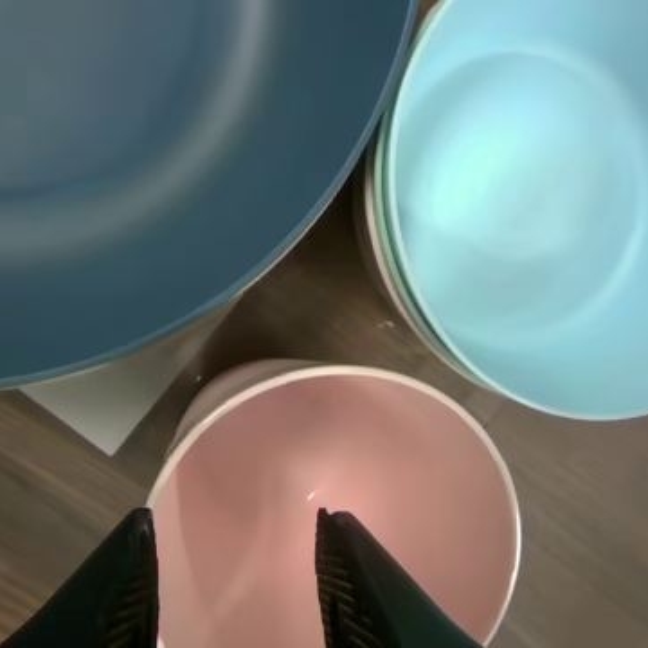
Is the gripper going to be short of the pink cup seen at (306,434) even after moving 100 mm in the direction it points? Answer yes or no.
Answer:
No
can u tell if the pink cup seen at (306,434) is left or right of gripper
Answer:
I'd say right.
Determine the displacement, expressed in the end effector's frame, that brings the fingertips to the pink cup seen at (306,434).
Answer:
You'd move 16 mm right, 35 mm down and 77 mm forward.
